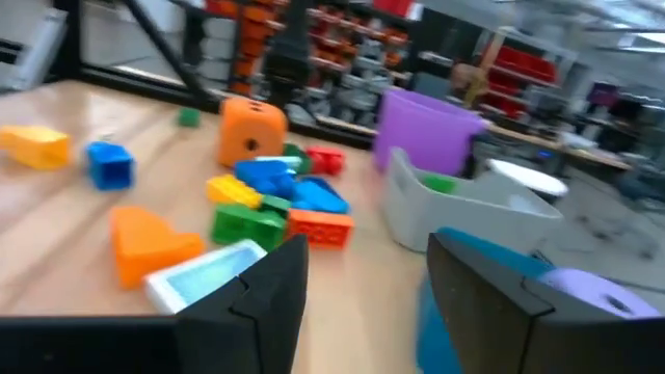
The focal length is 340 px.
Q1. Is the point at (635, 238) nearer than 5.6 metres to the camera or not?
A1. Yep.

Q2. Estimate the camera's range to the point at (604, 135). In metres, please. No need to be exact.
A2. Roughly 4.25 metres.

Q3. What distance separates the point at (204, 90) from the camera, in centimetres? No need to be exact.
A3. Roughly 62 centimetres.

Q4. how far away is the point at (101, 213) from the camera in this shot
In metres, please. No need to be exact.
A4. Roughly 0.30 metres.

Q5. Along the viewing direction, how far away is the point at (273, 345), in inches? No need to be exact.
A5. Roughly 3 inches.

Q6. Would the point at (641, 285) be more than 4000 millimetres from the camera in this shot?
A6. Nope.

